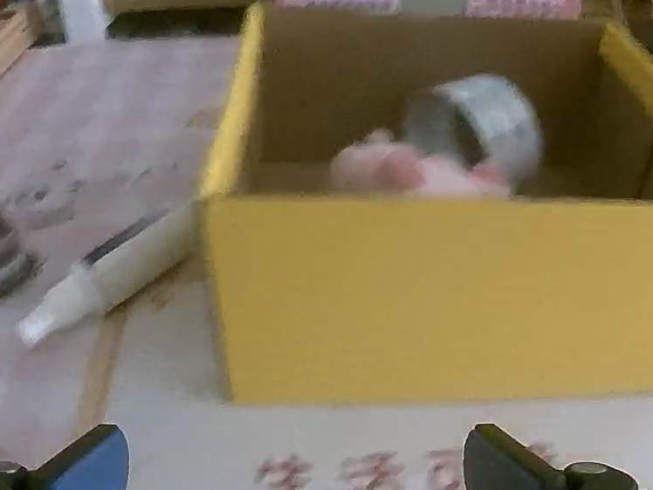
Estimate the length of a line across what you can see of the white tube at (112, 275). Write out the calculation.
Real size ≈ 3.2 cm
Opposite edges: (94, 250), (128, 298)
Size in the image = √((128 - 94)² + (298 - 250)²) = 59 px
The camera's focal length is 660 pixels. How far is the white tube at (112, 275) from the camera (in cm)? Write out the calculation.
Depth = focal length × real size / size in the image = 660 × 3.2 / 59 = 35.8 cm
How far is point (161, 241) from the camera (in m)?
0.360
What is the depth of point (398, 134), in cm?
43.5
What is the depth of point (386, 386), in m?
0.292
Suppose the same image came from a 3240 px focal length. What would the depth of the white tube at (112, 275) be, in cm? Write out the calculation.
Depth = focal length × real size / size in the image = 3240 × 3.2 / 59 = 175.7 cm
